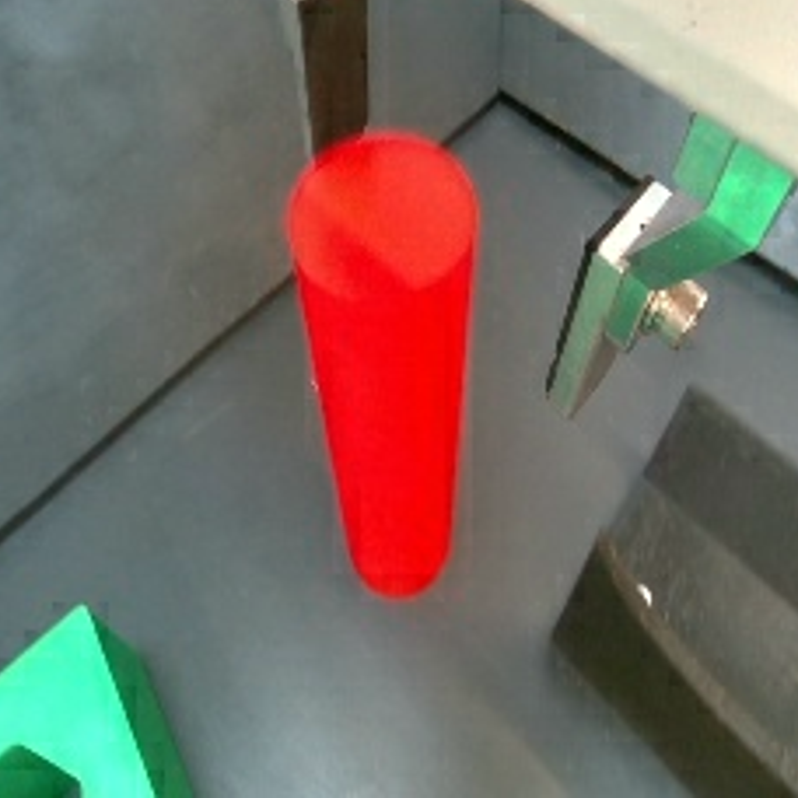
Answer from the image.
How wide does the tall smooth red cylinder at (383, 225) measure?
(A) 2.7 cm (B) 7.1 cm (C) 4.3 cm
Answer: (C)
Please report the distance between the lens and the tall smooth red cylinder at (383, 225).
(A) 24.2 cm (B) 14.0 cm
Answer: (B)
